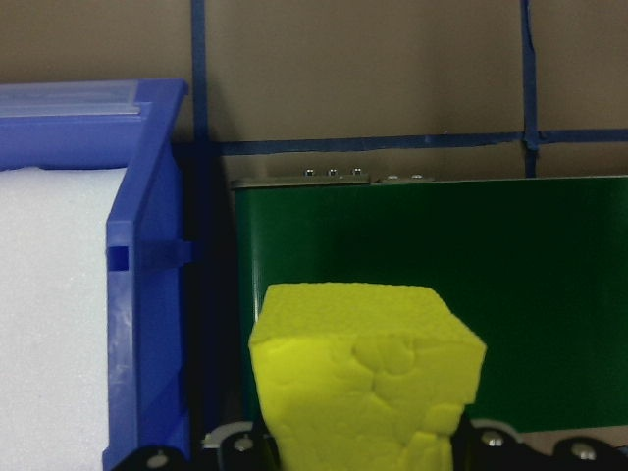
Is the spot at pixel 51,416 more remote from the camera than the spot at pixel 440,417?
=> yes
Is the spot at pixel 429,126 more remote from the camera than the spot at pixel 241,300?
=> yes
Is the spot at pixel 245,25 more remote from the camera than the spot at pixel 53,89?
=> yes
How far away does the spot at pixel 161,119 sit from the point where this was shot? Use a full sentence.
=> The distance from the camera to the spot at pixel 161,119 comes out to 25 cm.
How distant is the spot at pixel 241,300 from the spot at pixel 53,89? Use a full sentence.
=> The spot at pixel 241,300 lies at a distance from the spot at pixel 53,89 of about 17 cm.
